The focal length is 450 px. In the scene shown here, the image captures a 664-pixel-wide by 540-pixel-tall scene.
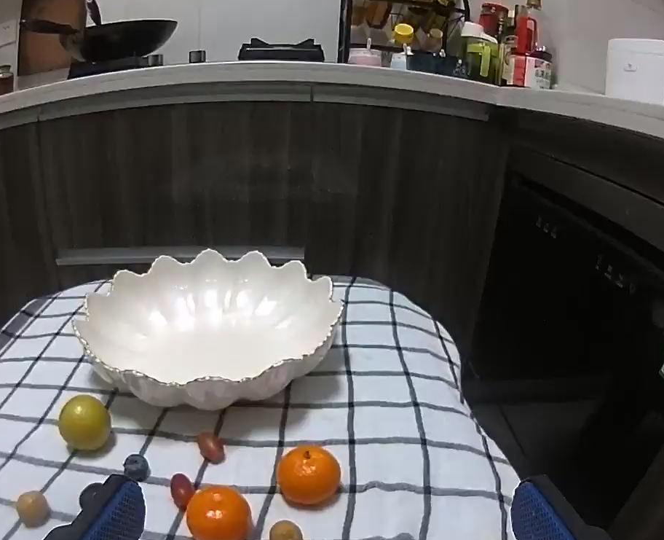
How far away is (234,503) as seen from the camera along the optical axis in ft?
0.839

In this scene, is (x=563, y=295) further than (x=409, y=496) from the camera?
Yes

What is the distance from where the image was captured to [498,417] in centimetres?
84.9

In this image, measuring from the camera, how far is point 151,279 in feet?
1.753

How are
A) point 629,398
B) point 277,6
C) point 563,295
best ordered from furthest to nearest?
point 277,6
point 563,295
point 629,398

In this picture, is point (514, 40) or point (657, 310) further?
point (514, 40)

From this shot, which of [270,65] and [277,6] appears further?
[277,6]

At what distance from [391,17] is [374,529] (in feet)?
4.263

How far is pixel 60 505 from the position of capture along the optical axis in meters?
0.263

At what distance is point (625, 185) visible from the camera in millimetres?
492

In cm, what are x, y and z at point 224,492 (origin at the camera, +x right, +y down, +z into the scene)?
(-7.2, 14.4, 26.3)

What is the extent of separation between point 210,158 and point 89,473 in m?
0.683

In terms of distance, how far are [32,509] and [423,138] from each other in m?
0.868

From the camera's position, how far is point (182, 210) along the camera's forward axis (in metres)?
0.898

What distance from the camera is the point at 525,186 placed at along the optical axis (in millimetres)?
779

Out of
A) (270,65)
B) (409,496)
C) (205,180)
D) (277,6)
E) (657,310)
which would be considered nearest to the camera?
(409,496)

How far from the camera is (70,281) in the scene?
3.059ft

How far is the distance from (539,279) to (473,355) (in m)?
0.342

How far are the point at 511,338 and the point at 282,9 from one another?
3.754ft

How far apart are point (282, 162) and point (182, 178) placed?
0.206 metres

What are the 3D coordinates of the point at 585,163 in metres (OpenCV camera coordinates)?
(0.374, -0.173, 0.584)

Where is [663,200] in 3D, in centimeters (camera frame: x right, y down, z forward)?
(38.3, -9.8, 41.6)

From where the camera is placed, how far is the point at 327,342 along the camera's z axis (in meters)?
0.402
